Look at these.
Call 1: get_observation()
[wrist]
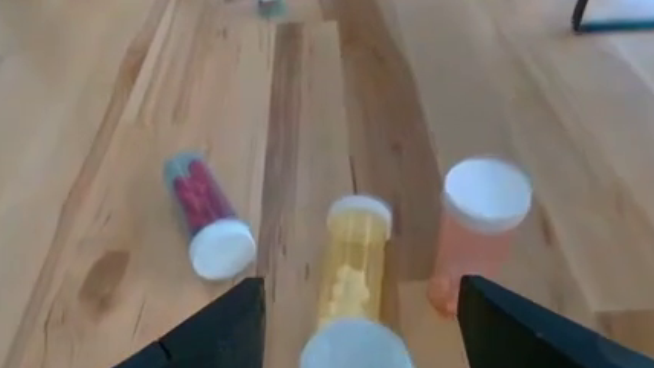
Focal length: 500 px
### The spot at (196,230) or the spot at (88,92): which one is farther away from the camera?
the spot at (88,92)

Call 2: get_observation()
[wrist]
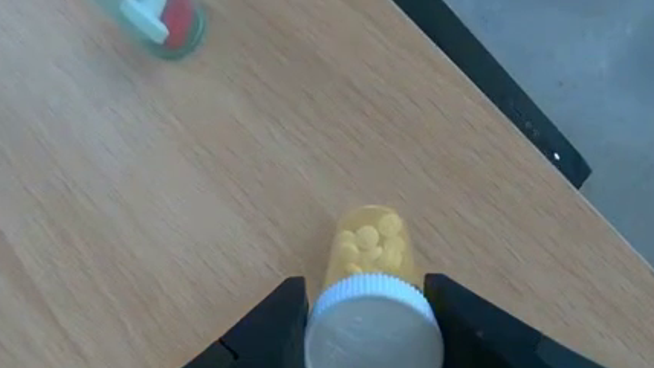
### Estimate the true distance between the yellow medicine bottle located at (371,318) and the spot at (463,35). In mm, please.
They're about 647 mm apart.

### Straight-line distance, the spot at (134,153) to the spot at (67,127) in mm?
roughly 22 mm

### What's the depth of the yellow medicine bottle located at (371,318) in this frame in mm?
85 mm.

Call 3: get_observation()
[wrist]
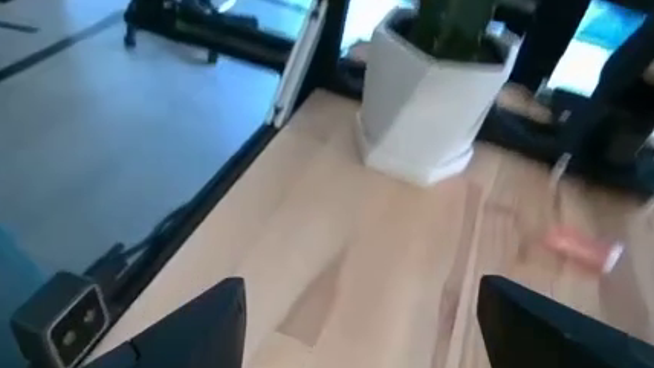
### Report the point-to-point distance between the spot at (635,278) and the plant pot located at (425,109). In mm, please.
About 258 mm apart.

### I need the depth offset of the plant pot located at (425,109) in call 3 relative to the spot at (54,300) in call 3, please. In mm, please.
The plant pot located at (425,109) in call 3 is 175 mm farther back.

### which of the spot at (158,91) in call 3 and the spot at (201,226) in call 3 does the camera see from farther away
The spot at (158,91) in call 3 is further.

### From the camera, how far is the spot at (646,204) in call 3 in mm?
Looks like 558 mm.

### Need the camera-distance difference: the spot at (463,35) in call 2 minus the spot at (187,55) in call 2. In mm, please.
Depth difference is 513 mm.

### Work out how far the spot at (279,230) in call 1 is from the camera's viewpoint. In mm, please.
About 225 mm.

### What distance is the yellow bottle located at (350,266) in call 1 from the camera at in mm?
About 203 mm from the camera.

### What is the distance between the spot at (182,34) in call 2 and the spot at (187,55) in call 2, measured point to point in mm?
Around 7 mm.

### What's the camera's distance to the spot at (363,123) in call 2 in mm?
Close to 154 mm.

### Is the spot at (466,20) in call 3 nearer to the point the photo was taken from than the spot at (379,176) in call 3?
yes

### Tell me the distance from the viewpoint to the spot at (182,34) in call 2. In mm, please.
Estimated at 152 mm.

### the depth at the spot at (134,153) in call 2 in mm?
Maybe 154 mm.

